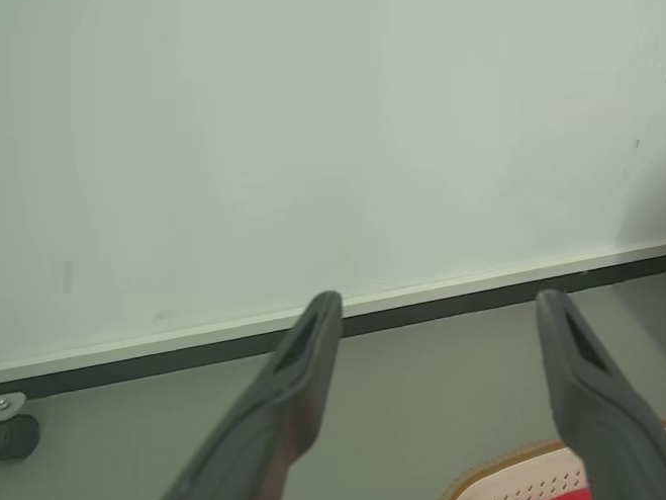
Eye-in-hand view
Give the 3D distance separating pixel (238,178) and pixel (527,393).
45.1 centimeters.

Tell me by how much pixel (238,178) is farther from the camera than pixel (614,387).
52.8 centimeters.

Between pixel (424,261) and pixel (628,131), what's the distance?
33.0 centimeters.

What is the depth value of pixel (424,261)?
68.1 centimeters.

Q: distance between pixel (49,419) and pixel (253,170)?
42.5 centimeters.

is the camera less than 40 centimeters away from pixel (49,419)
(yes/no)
No.

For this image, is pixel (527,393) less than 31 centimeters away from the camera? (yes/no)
No.

